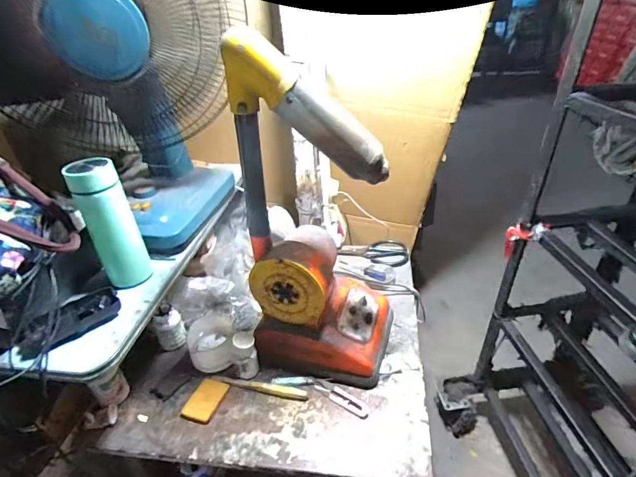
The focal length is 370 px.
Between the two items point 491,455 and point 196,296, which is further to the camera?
point 491,455

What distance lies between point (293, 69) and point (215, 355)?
492mm

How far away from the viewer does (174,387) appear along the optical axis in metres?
0.651

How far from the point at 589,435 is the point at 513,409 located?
191mm

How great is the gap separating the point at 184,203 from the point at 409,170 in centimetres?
53.8

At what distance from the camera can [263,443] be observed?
1.873 feet

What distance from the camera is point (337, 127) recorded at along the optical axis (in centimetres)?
48.7

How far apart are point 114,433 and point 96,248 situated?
0.295 metres

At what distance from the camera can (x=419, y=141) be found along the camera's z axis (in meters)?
0.884

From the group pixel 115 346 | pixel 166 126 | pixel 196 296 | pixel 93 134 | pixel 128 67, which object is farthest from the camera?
pixel 93 134

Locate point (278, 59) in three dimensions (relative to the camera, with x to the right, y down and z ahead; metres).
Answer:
(-0.047, -0.215, 0.449)

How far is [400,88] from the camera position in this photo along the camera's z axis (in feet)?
2.708

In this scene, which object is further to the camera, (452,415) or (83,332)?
(452,415)

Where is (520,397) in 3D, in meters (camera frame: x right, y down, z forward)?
(0.527, 0.415, 0.965)

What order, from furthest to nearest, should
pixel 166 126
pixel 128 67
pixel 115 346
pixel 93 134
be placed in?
pixel 93 134 > pixel 166 126 > pixel 128 67 > pixel 115 346

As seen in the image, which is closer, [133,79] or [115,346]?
[115,346]

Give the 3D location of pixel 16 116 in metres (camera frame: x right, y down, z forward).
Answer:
(-0.481, -0.195, 0.602)

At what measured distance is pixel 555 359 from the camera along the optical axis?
0.912 metres

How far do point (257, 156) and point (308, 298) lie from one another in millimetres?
235

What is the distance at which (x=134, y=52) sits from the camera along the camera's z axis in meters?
0.550

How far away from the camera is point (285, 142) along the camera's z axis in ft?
3.106

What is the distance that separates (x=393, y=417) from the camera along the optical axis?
0.594 metres

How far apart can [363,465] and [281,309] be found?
263 millimetres
